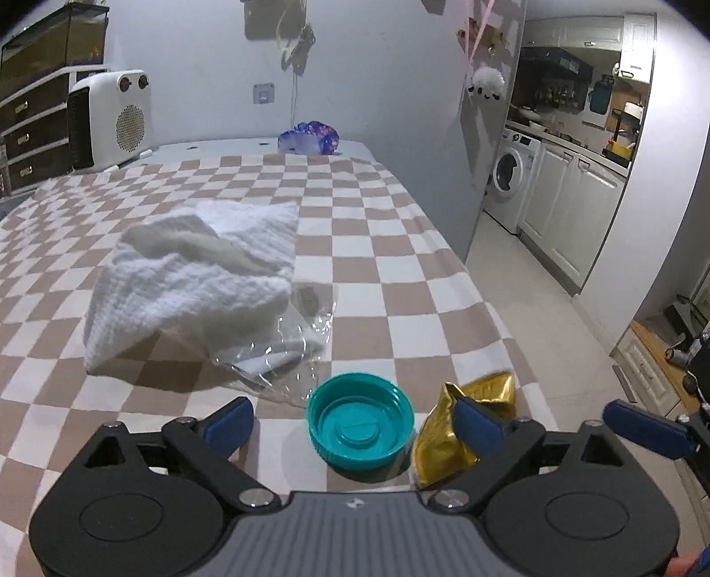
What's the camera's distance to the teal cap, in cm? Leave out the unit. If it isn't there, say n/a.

14.5

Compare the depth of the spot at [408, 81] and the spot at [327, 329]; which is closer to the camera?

spot at [327, 329]

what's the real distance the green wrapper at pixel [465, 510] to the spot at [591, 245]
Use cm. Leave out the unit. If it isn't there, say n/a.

n/a

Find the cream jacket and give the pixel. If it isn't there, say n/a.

n/a

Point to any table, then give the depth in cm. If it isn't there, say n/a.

[377, 266], 28.3 cm

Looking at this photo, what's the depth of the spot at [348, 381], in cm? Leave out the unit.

15.3

